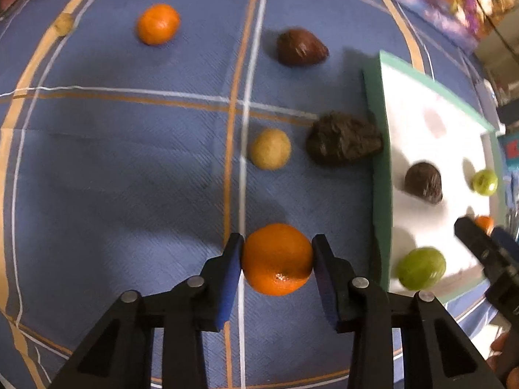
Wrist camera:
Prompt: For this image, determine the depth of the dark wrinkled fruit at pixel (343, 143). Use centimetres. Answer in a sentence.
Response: The dark wrinkled fruit at pixel (343, 143) lies at roughly 13.8 cm from the camera.

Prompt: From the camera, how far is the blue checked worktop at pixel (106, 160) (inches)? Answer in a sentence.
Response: In camera coordinates, the blue checked worktop at pixel (106, 160) has a depth of 4.7 in.

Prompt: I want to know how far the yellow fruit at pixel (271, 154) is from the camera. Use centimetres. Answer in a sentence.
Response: From the lens, the yellow fruit at pixel (271, 154) is about 13.2 cm away.

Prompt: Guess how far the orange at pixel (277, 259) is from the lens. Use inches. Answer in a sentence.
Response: Looking through the camera, the orange at pixel (277, 259) is about 3.9 in away.

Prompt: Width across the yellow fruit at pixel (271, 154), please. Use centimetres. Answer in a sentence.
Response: The estimated width of the yellow fruit at pixel (271, 154) is 2.6 cm.

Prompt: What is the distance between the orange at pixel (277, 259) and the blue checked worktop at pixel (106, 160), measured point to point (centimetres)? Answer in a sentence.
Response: A string stretched from the orange at pixel (277, 259) to the blue checked worktop at pixel (106, 160) would measure 12.5 cm.

